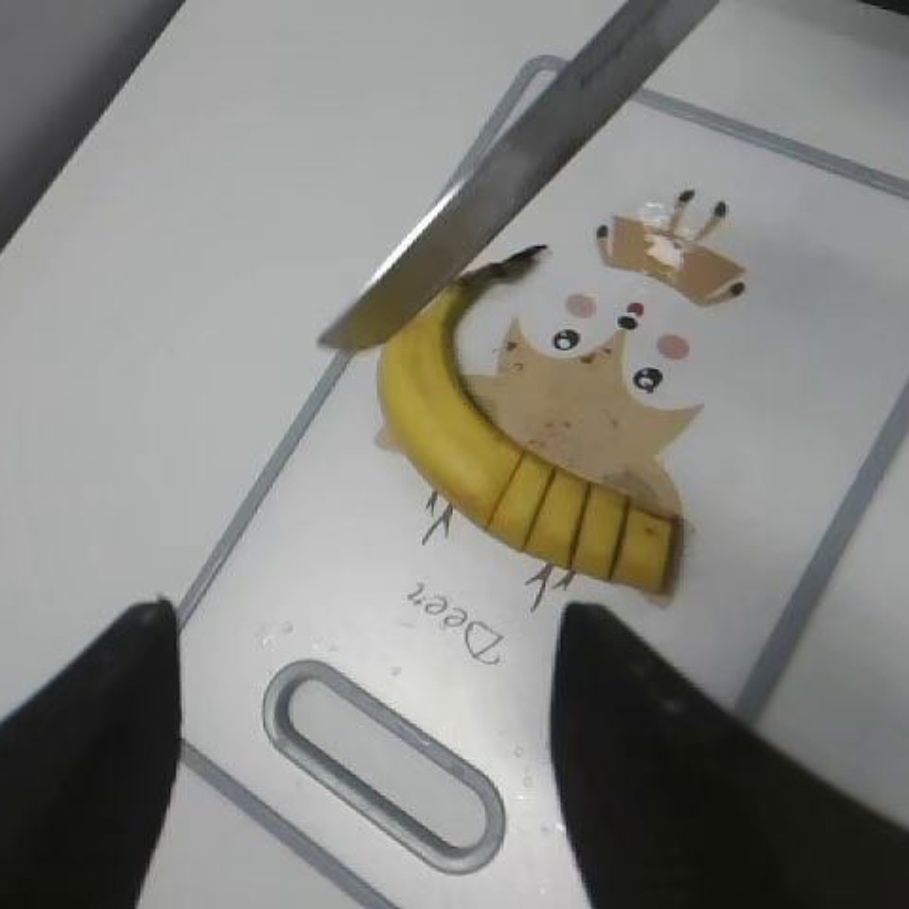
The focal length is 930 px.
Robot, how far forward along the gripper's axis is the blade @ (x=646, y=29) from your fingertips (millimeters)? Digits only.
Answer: 46
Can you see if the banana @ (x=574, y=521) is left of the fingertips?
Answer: No.
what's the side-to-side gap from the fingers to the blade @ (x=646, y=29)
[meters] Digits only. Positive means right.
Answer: 0.041
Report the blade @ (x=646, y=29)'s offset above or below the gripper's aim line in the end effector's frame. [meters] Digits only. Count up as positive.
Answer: 0.079
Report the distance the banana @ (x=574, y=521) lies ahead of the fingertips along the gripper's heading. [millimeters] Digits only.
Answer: 223
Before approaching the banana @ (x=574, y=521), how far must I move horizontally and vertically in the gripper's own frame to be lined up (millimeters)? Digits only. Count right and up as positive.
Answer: 84, -88
